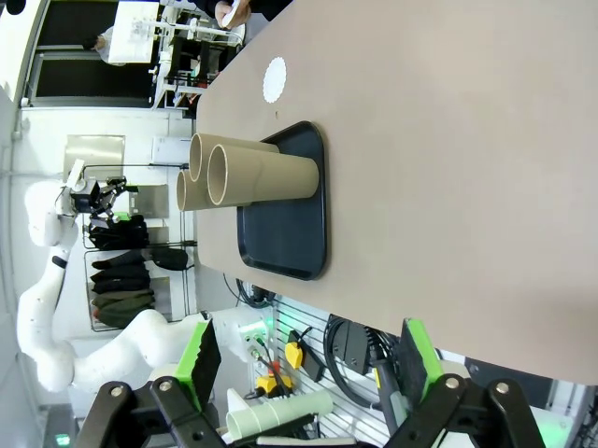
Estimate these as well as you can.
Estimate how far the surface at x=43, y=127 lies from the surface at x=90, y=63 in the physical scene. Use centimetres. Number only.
101
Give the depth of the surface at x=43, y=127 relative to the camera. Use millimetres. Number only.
3114
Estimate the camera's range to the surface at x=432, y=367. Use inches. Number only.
4
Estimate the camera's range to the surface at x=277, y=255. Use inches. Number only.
26
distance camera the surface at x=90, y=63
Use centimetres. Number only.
334
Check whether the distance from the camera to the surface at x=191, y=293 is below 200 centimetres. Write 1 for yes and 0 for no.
0
